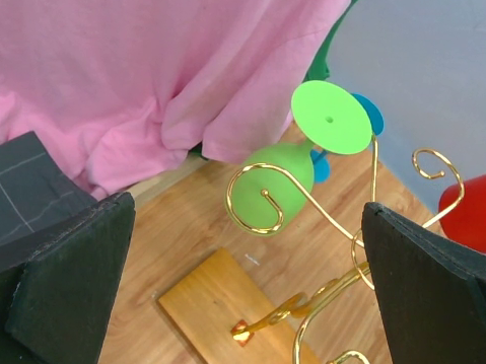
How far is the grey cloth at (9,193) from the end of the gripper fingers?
The distance from the fingertips to the grey cloth is 0.445m.

